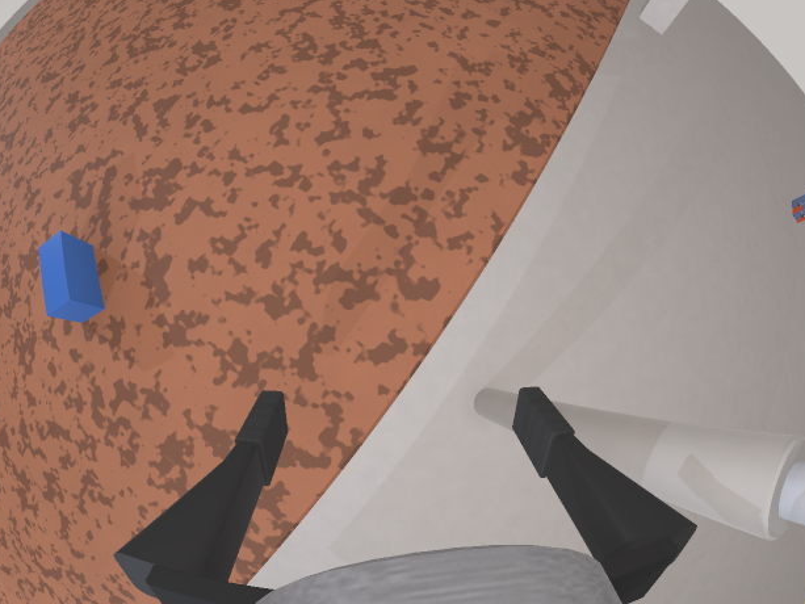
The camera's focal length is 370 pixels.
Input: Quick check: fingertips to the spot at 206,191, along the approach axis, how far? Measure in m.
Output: 0.067m or so.
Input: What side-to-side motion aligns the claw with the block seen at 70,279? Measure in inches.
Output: Estimate: 6.8in to the left.
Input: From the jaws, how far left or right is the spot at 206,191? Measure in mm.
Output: Estimate: 105mm to the left.
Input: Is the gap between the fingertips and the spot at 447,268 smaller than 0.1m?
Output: yes
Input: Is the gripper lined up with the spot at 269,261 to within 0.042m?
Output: no
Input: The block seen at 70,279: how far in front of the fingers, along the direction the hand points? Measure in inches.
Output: 0.8in or so.
